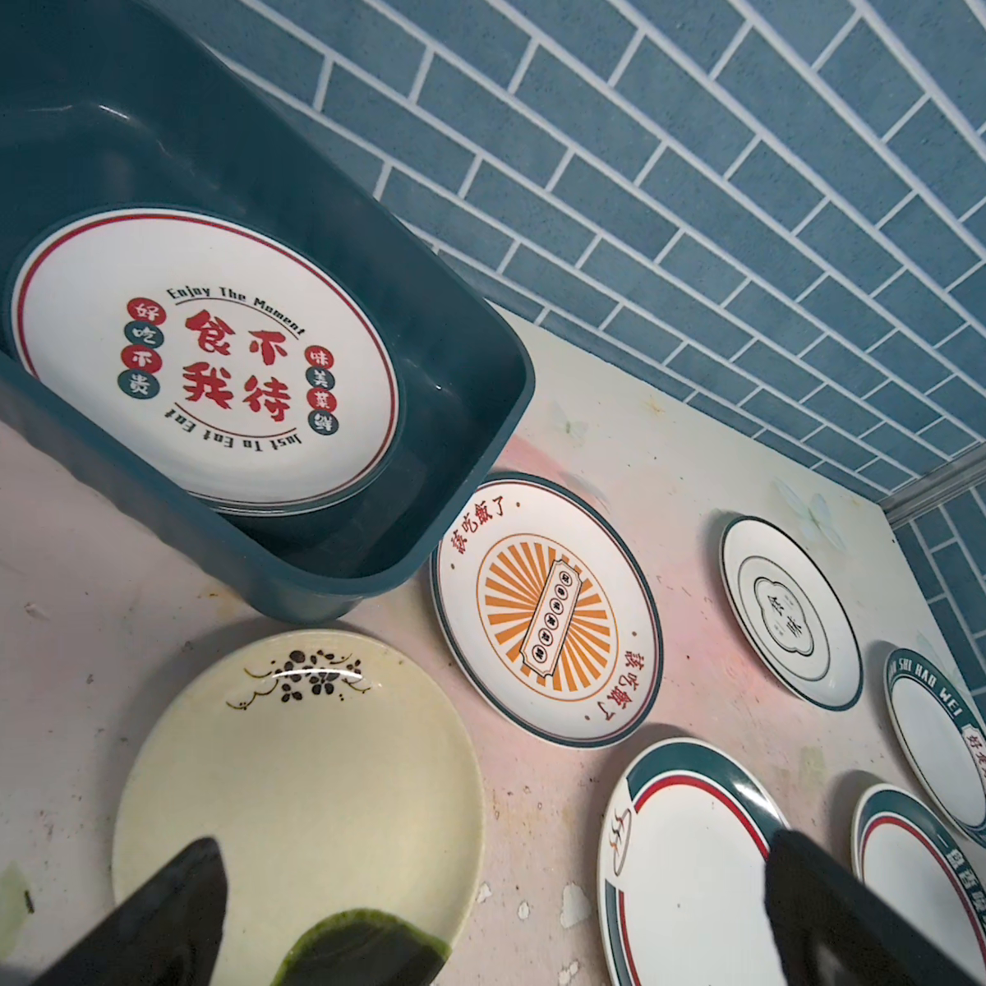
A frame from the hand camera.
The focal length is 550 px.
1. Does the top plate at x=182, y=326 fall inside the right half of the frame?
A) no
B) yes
A
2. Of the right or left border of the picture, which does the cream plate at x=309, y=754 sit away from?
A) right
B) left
A
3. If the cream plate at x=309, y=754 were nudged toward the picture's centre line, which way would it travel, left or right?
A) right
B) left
A
